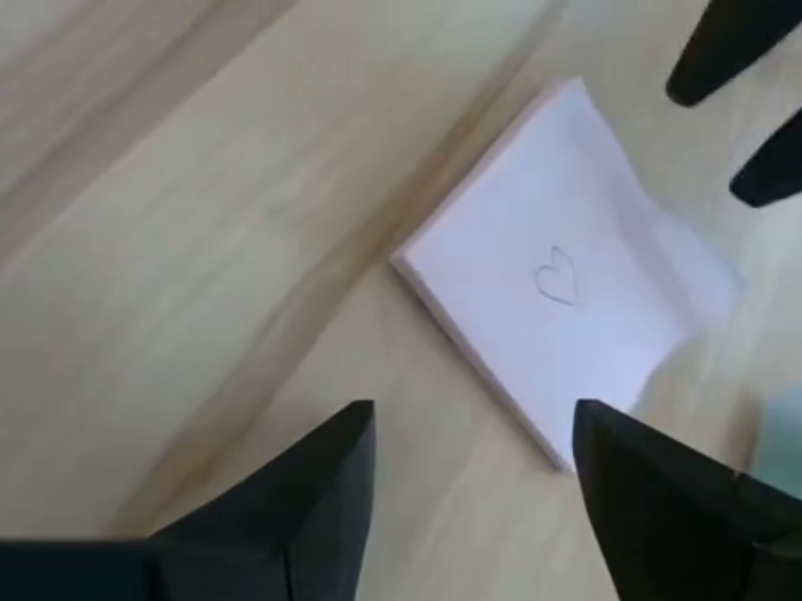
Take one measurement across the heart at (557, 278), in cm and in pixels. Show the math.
Physical span: about 1.4 cm
Edge pixels: (557, 248), (557, 301)
Span in the image = 301 - 248 = 53 px
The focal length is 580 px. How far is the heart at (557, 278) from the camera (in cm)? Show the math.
Distance = focal length * physical span / span in the image = 580 * 1.4 / 53 = 15.3 cm
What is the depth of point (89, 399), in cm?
9.1
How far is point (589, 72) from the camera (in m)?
0.170
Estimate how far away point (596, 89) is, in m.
0.171
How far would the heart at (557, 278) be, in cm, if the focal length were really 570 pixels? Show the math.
Distance = focal length * physical span / span in the image = 570 * 1.4 / 53 = 15.1 cm
